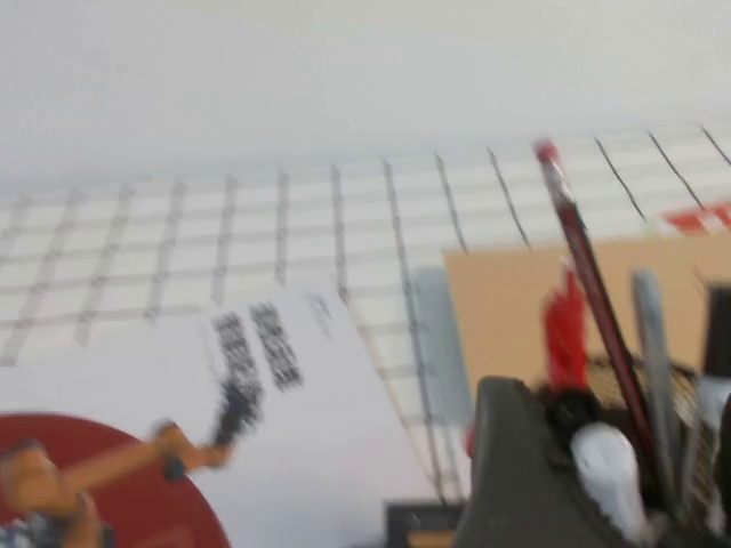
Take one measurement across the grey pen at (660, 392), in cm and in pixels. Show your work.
True size ≈ 8.4 cm
Opposite edges: (643, 269), (677, 516)
Size in pixels = sqrt((677 - 643)^2 + (516 - 269)^2) = 249 px
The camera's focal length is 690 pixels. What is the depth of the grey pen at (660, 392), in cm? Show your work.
Distance from the camera = focal length * true size / size in pixels = 690 * 8.4 / 249 = 23.3 cm
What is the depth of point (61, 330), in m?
0.491
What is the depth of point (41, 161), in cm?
61.3
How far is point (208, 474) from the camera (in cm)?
39.0
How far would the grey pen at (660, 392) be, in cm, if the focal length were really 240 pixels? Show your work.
Distance from the camera = focal length * true size / size in pixels = 240 * 8.4 / 249 = 8.1 cm
